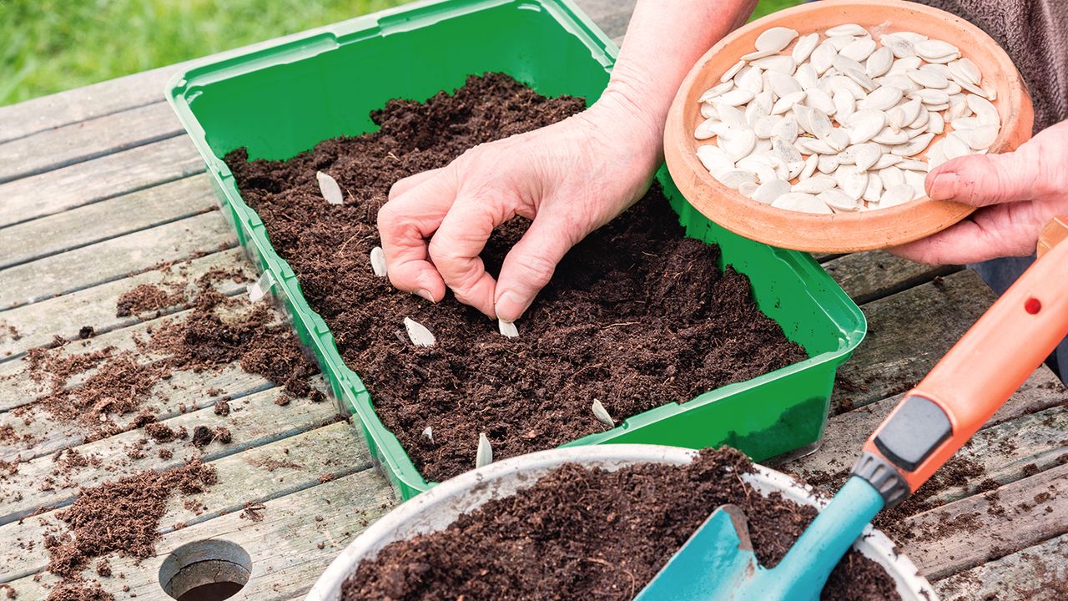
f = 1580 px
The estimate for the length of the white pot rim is 0.208m.
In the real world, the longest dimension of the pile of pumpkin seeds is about 0.142m.
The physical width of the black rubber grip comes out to 0.026m.
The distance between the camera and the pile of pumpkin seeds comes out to 0.748m.
